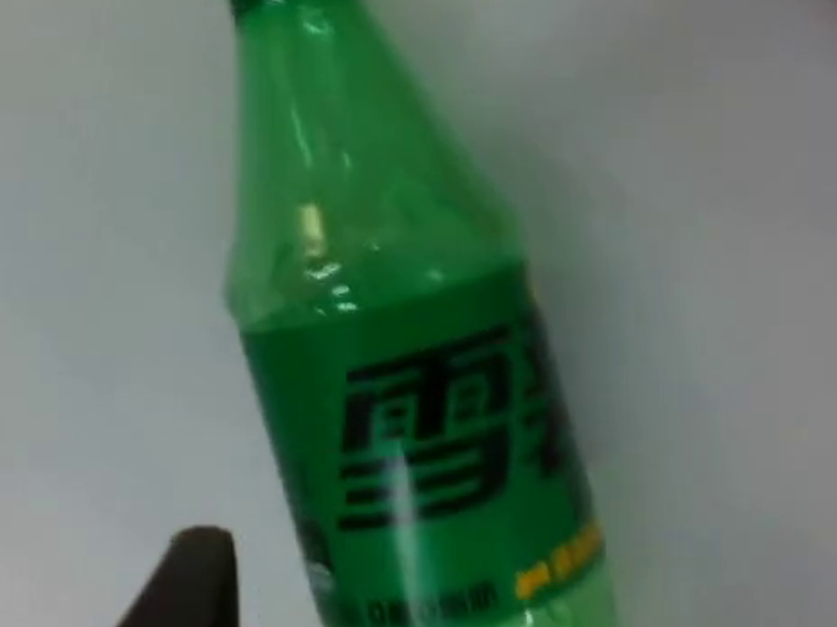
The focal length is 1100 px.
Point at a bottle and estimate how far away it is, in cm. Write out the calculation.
Pixel: (383, 299)
Edge pixels: (243, 337), (523, 261)
Span in the image = √((523 - 243)² + (337 - 261)²) = 290 px
Real span ≈ 5.7 cm
Distance from the camera = focal length · real span / span in the image = 1100 · 5.7 / 290 = 21.6 cm
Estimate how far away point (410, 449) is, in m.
0.201
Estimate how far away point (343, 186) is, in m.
0.212
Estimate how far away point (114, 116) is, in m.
0.259
